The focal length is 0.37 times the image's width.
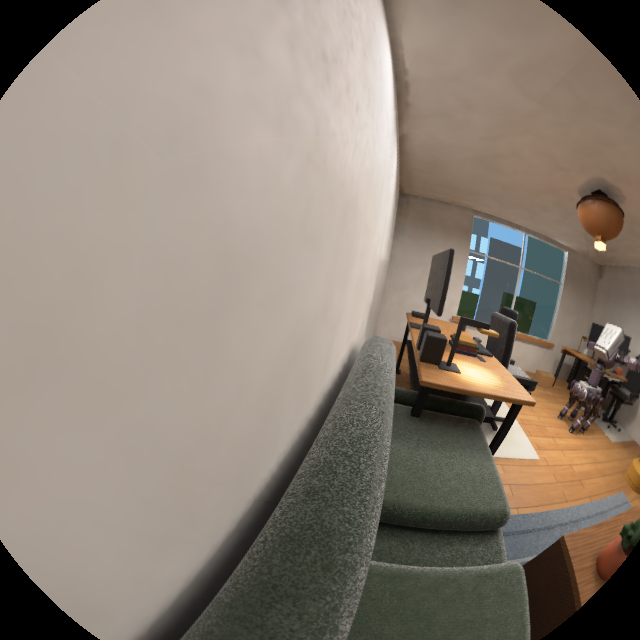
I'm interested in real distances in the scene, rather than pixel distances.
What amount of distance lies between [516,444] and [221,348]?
101.90 inches

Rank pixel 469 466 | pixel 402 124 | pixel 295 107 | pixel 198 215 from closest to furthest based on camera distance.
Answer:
pixel 198 215 → pixel 295 107 → pixel 469 466 → pixel 402 124

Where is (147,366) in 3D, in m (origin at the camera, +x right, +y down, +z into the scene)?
(-0.109, 0.029, 0.118)

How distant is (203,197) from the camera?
13.1 centimetres

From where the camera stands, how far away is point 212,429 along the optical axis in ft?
0.642

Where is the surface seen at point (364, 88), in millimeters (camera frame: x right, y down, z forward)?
(117, -611, 393)

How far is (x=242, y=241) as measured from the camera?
18.7 cm

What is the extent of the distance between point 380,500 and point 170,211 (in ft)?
1.676

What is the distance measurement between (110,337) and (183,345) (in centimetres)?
6.1

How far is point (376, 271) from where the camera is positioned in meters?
1.610

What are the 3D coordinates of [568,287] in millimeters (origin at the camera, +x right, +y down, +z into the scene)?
(4949, -647, 2729)

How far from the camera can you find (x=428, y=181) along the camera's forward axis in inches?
107.36

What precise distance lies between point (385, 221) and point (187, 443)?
1.773 meters

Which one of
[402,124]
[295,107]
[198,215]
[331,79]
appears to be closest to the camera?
[198,215]

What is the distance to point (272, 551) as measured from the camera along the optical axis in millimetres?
206

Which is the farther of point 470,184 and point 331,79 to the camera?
point 470,184

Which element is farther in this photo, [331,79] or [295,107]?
[331,79]

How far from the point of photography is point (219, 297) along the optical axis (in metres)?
0.177

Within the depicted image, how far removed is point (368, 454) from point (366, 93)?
2.970 ft

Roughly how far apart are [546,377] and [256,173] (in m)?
4.805

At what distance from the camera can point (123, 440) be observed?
9.8cm

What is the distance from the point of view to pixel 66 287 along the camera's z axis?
60mm

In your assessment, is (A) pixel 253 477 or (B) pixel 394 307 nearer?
(A) pixel 253 477
